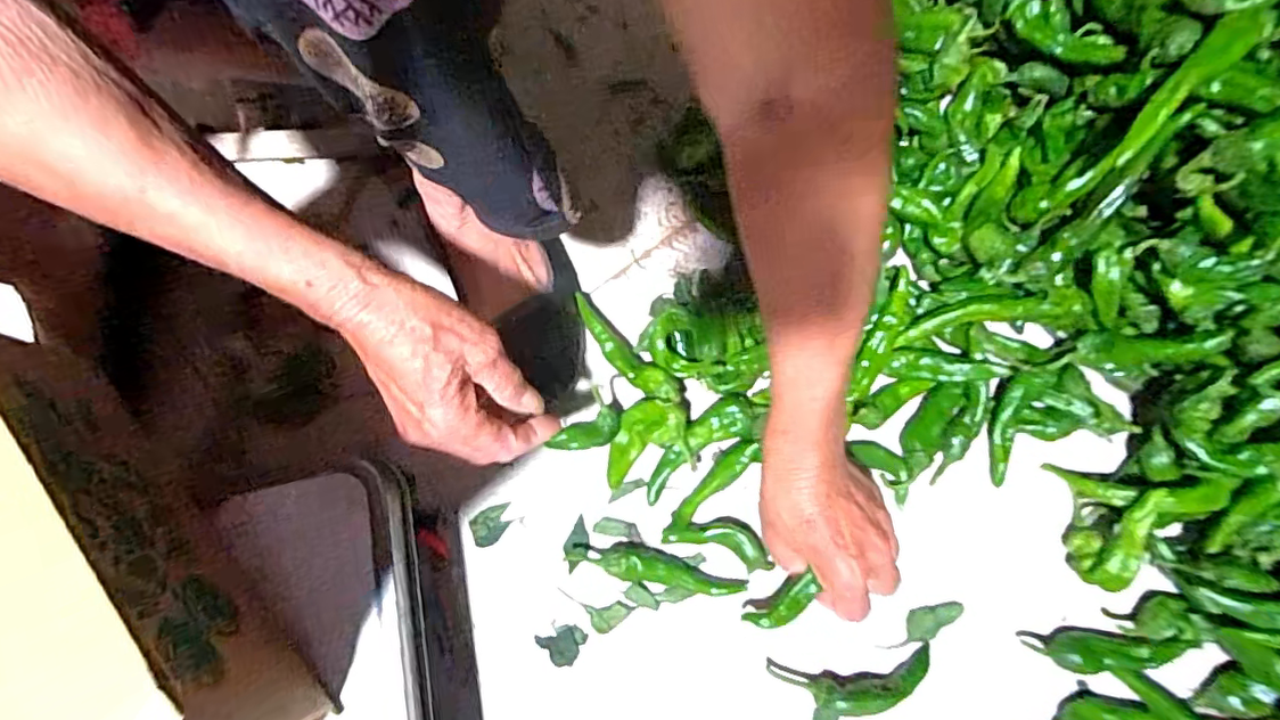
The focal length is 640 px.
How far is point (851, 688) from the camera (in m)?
0.431
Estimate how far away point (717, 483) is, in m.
0.467
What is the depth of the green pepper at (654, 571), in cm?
46.6
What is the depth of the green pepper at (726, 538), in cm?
46.9
